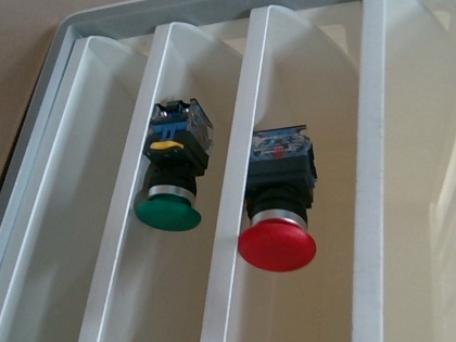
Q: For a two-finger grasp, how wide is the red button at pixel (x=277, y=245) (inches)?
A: ~1.4 in
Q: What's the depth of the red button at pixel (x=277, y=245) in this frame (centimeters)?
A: ~20.1 cm
